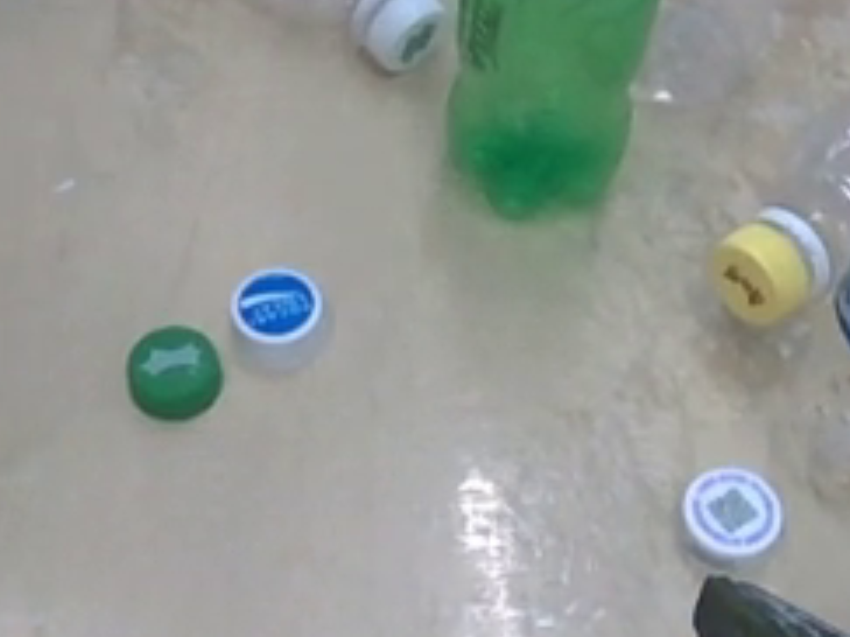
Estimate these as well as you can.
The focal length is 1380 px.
If each half of the frame held a separate inventory, which half's inventory, left or right, would contain the green cap at 176,376?
=> left
Sorting the yellow cap at 764,274 and the white cap at 400,12 by pixel x in descending order, which comes first, the yellow cap at 764,274 or the white cap at 400,12?
=> the yellow cap
Treated as a south-up map, would the green cap at 176,376 lie to the south of the white cap at 400,12?
=> no
Shifting my gaze from the white cap at 400,12 to the yellow cap at 764,274 in this shot, do my eyes move right or left?
=> right
If a printer prints this photo starting from its bottom edge, which of the green cap at 176,376 or the yellow cap at 764,274 gets printed first?
=> the green cap
